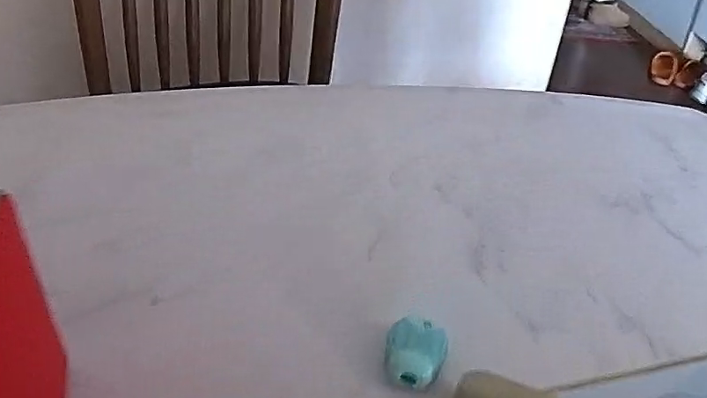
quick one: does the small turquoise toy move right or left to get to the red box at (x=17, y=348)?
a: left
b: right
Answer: a
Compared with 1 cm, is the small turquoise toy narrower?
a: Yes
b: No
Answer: b
